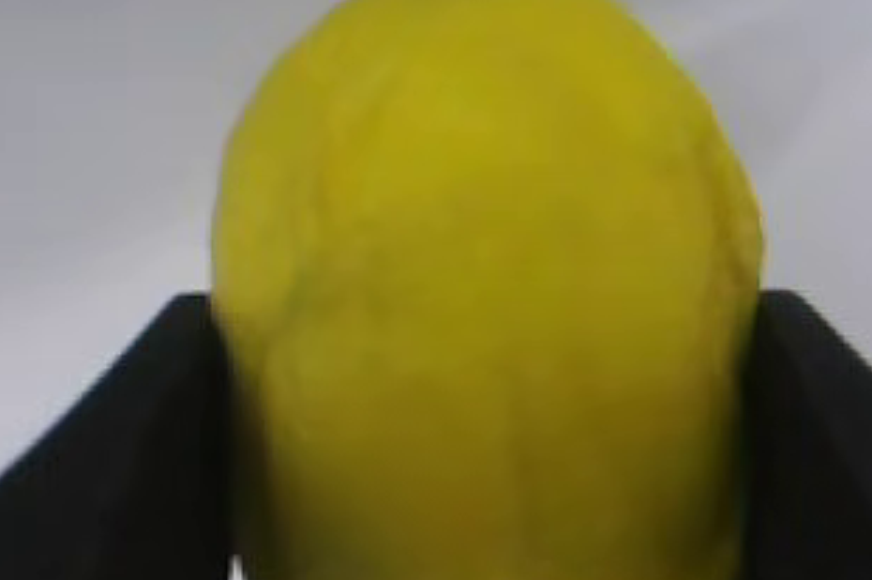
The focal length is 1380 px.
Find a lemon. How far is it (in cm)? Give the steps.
Location: (488, 350)
Endpoints: (234, 378), (738, 378)
Apparent size = 738 − 234 = 504 px
Real size ≈ 3.9 cm
Distance from the camera = focal length × real size / apparent size = 1380 × 3.9 / 504 = 10.7 cm
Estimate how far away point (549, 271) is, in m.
0.10
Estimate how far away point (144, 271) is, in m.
0.16
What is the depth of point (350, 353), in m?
0.10
